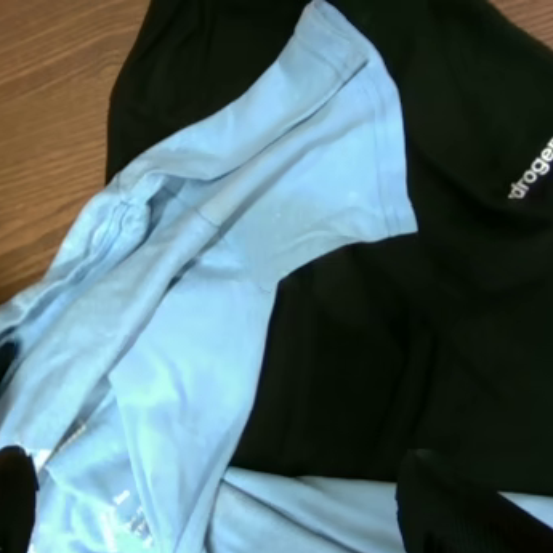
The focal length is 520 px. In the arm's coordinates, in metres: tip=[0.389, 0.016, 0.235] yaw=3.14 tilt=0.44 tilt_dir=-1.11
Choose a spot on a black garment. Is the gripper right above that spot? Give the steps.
Black garment: pixel (499, 339)
Going straight down, the gripper lands at: (294, 329)
Error right in the picture ≈ 0.118 m
Error up in the picture ≈ -0.002 m
Picture right, in the arm's axes = (cos(yaw), sin(yaw)) = (cos(3.14), sin(3.14)) = (-1.000, 0.002)
Picture up, in the arm's axes = (-sin(yaw), cos(yaw)) = (-0.002, -1.000)
Move = error right * picture right + error up * picture up = 0.118 * (-1.000, 0.002) + (-0.002) * (-0.002, -1.000) = (-0.118, 0.002) m
New position = tip + move = (0.389, 0.016) + (-0.118, 0.002) = (0.271, 0.018) m
Length of the move = sqrt((-0.118)^2 + 0.002^2) = 0.118 m
Lined up (within 0.02 m)? 0.118 >= 0.02, so no
